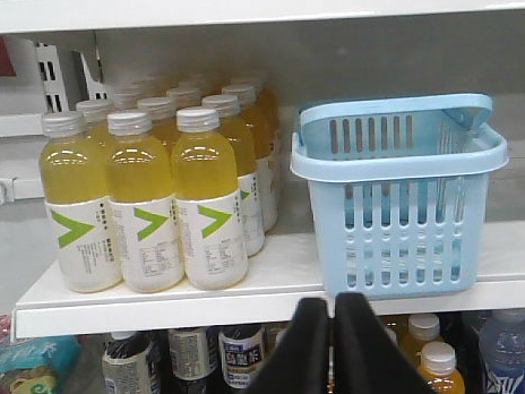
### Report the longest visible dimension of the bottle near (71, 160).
around 7.3 in

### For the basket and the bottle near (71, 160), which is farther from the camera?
the bottle

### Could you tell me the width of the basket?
around 6.2 in

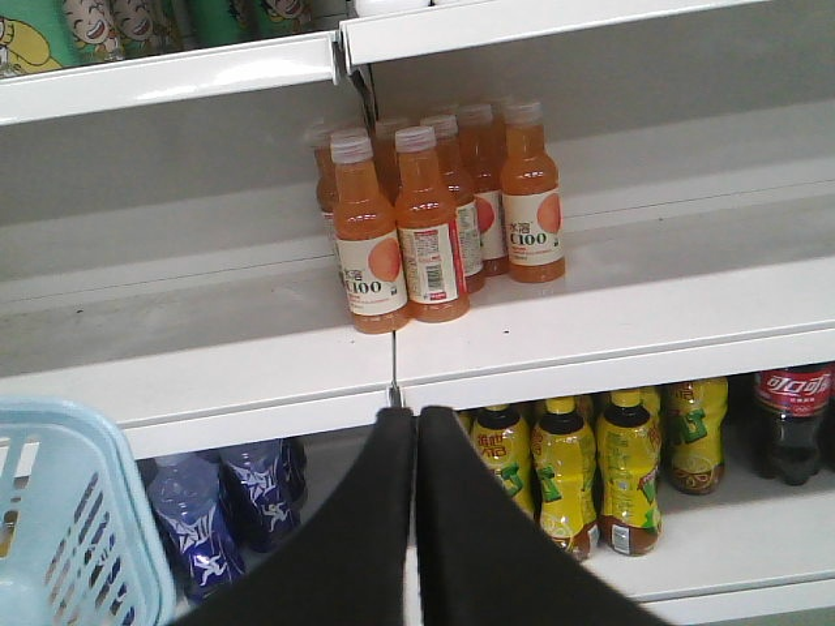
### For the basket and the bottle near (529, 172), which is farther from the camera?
the bottle

